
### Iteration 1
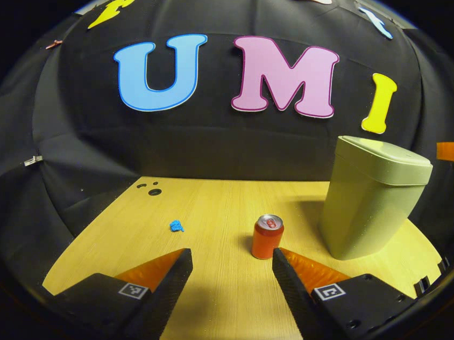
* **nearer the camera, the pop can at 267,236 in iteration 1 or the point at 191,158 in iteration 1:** The pop can at 267,236 in iteration 1.

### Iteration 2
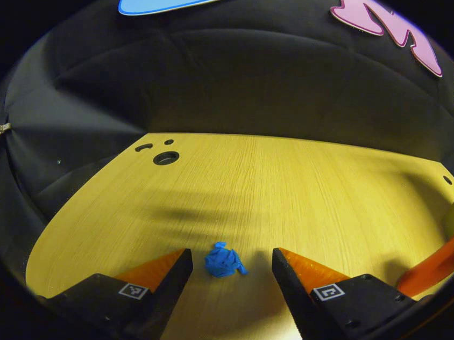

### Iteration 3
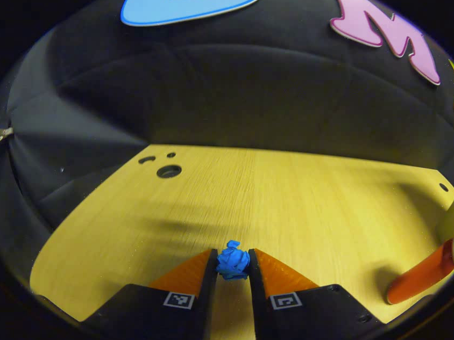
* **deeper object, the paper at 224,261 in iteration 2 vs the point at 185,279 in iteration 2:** The paper at 224,261 in iteration 2.
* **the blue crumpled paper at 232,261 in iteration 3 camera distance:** 0.12 m.

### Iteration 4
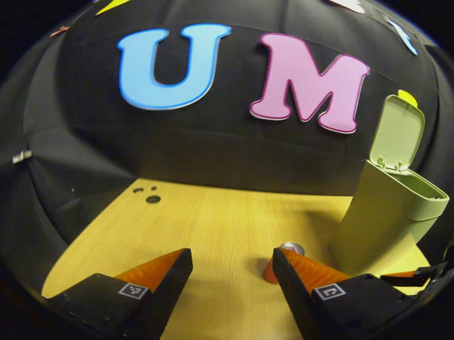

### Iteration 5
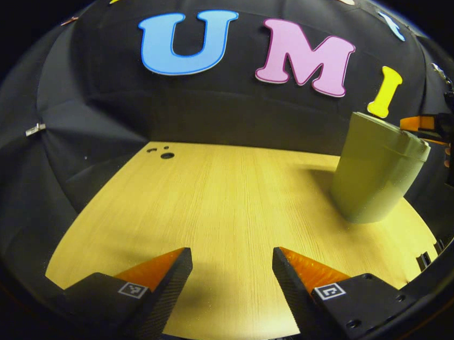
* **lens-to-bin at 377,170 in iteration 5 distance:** 0.27 m.
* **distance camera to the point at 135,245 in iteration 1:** 0.36 m.
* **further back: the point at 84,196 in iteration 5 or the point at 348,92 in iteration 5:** The point at 84,196 in iteration 5.
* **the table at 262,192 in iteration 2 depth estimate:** 0.23 m.
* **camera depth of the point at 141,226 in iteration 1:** 0.43 m.
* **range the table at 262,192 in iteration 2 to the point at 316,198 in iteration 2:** 0.08 m.
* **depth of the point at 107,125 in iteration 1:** 0.55 m.
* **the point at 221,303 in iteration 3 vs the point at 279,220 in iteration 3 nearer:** The point at 221,303 in iteration 3.
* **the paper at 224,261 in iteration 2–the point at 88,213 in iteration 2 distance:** 0.22 m.
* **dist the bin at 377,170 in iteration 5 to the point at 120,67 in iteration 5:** 0.85 m.
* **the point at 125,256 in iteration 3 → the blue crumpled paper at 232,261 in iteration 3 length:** 0.15 m.
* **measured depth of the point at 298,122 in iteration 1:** 0.53 m.
